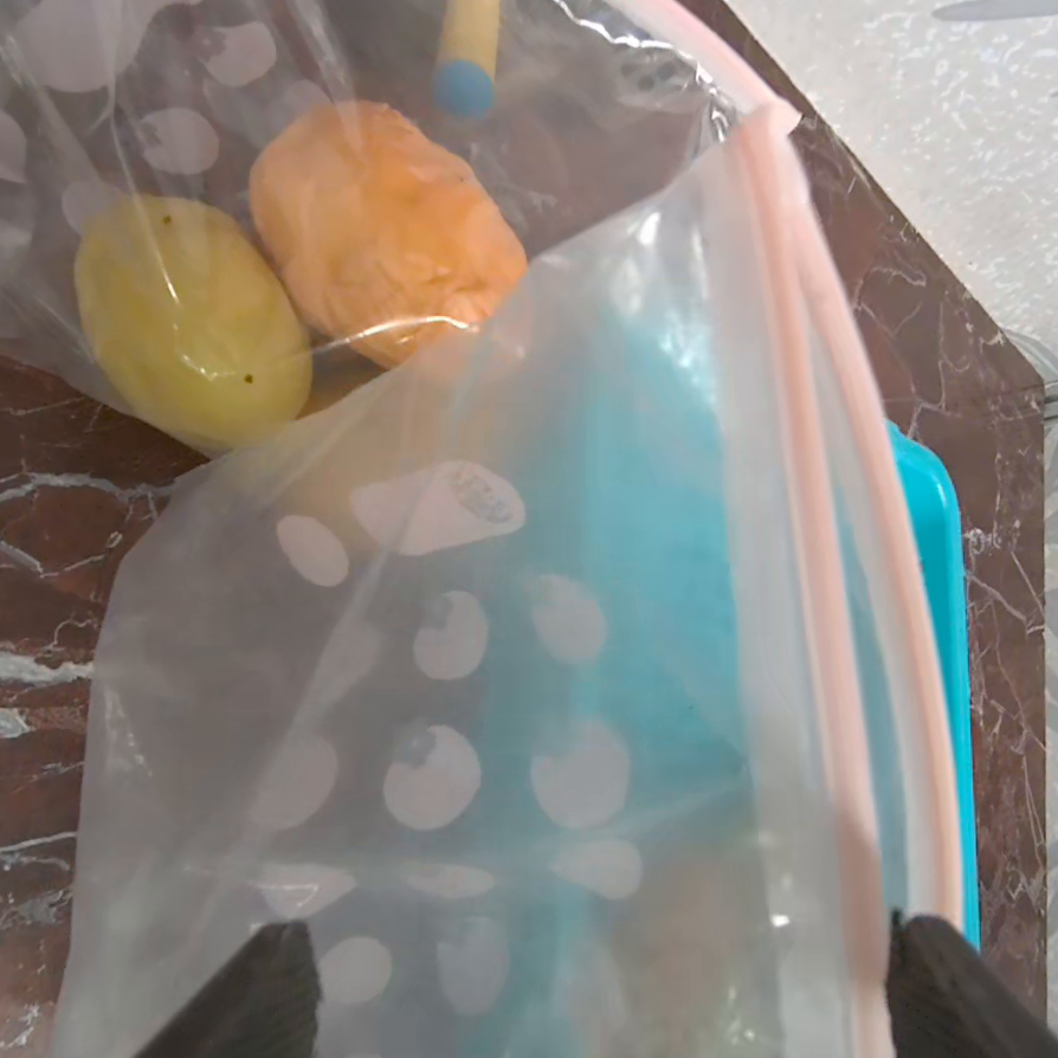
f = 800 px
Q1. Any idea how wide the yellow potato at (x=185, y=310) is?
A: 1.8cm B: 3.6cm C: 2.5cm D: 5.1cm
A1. D: 5.1cm

